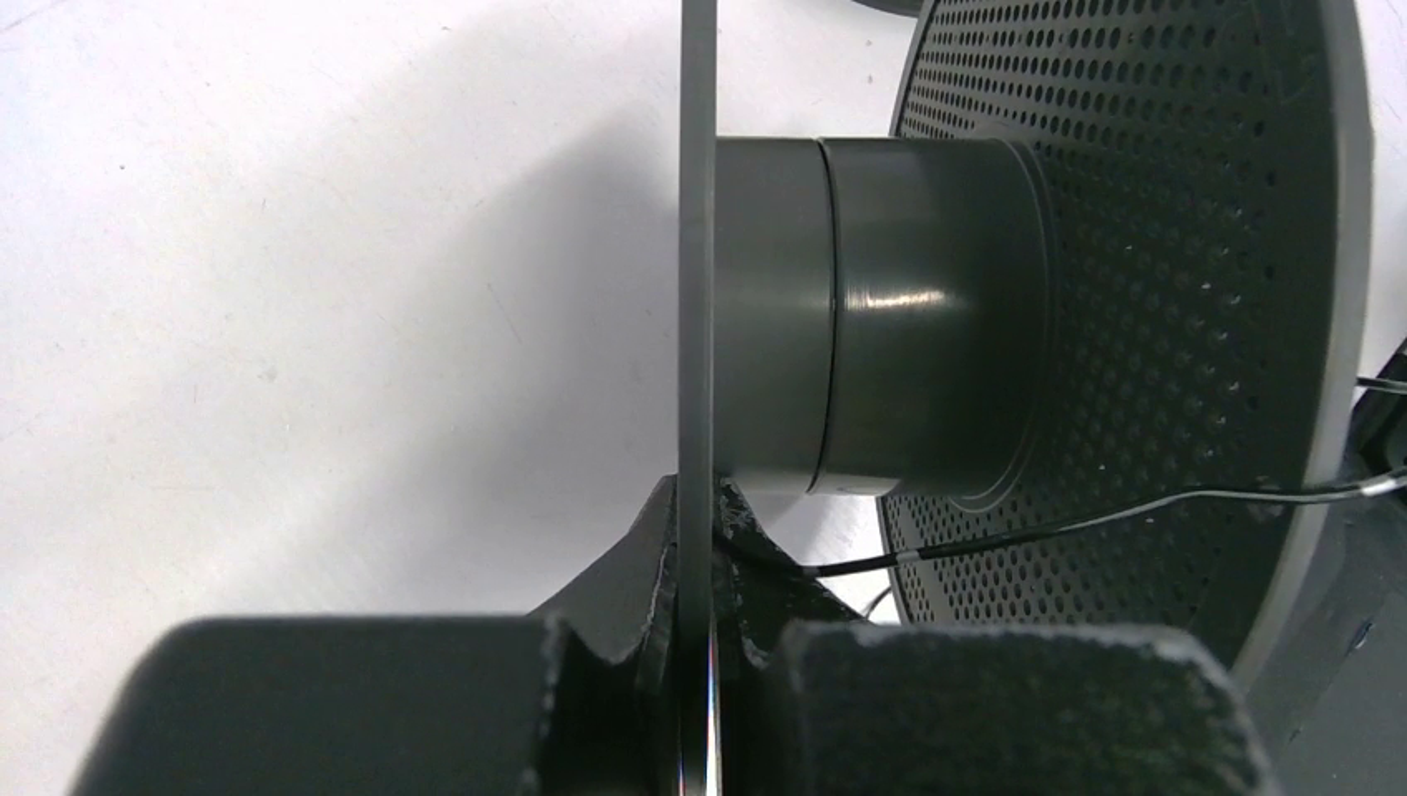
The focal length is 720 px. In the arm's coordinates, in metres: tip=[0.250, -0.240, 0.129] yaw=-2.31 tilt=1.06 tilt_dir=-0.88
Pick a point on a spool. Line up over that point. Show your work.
Spool: pixel (928, 314)
Going straight down, the gripper lands at: (636, 509)
Gap right in the image: about 0.043 m
Gap up in the image: about 0.037 m
Image right, in the arm's axes = (cos(yaw), sin(yaw)) = (cos(-2.31), sin(-2.31)) = (-0.674, -0.739)
Image up, in the arm's axes = (-sin(yaw), cos(yaw)) = (0.739, -0.674)
Move = gap right * image right + gap up * image up = 0.043 * (-0.674, -0.739) + 0.037 * (0.739, -0.674) = (-0.002, -0.057) m
New position = tip + move = (0.250, -0.240) + (-0.002, -0.057) = (0.248, -0.297) m
Distance to move = sqrt((-0.002)^2 + (-0.057)^2) = 0.057 m
Lined up before the move (within 0.02 m)? 0.057 >= 0.02, so no
